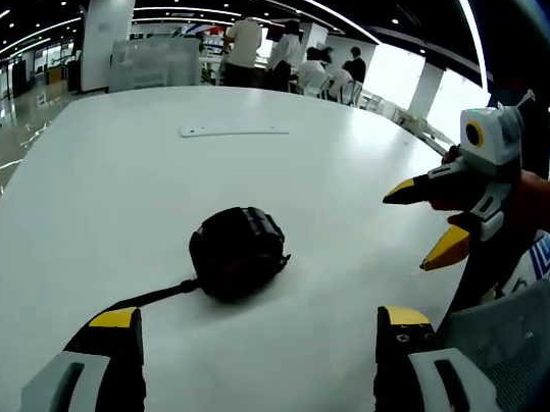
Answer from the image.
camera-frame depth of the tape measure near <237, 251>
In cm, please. about 17 cm
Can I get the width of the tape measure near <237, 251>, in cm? about 9 cm
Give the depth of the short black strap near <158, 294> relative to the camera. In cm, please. about 18 cm
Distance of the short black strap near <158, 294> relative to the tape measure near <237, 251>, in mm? about 98 mm
